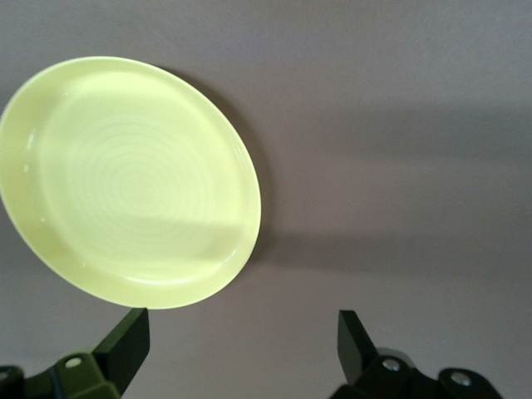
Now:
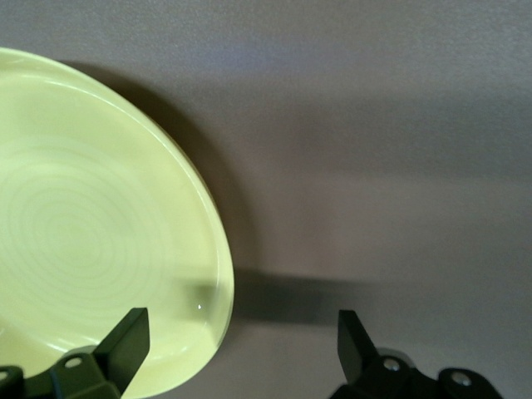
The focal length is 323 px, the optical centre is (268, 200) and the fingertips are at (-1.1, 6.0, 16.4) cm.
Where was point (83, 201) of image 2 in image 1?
[153, 165]
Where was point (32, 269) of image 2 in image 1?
[108, 217]
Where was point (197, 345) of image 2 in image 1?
[222, 275]
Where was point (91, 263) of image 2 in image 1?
[155, 215]
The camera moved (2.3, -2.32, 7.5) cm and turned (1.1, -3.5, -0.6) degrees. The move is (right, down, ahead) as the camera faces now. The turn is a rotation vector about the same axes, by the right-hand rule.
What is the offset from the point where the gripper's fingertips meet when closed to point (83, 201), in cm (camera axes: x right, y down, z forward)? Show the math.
Same point in image 1: (153, 165)
Lens distortion: small
With the camera's turn undone = (153, 165) rotated by (-1.1, 3.5, 0.6) degrees = (175, 171)
Disparity in x = 175 - 83 = 92 px
Pixels from centre = 175 - 268 = -93 px
Depth = (focal length * move right - pixels from centre * move ahead) / disparity = (323 * 2.3 - (-93) * 7.5) / 92 = (742.9 - (-697.5)) / 92 = 1440.4 / 92 = 15.7 cm
Right of the camera = (x - centre x) * depth / focal length = (83 - 268) * 15.7 / 323 = -9.0 cm
Down from the camera = (y - centre y) * depth / focal length = (201 - 200) * 15.7 / 323 = 0.0 cm
Offset = (right, down, depth) - fingertips = (-9.0, 0.0, 15.7) - (-1.1, 6.0, 16.4) = (-7.9, -6.0, -0.7) cm
Between the fingers? no
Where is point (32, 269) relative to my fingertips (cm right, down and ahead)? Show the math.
Same point in image 1: (108, 217)
Lens distortion: small
With the camera's turn undone = (108, 217) rotated by (-1.1, 3.5, 0.6) degrees = (132, 221)
Disparity in x = 132 - 32 = 100 px
Pixels from centre = 132 - 268 = -136 px
Depth = (focal length * move right - pixels from centre * move ahead) / disparity = (323 * 2.3 - (-136) * 7.5) / 100 = (742.9 - (-1020)) / 100 = 1762.9 / 100 = 17.6 cm
Right of the camera = (x - centre x) * depth / focal length = (32 - 268) * 17.6 / 323 = -12.9 cm
Down from the camera = (y - centre y) * depth / focal length = (269 - 200) * 17.6 / 323 = 3.8 cm
Offset = (right, down, depth) - fingertips = (-12.9, 3.8, 17.6) - (-1.1, 6.0, 16.4) = (-11.8, -2.2, 1.2) cm
Between the fingers? no
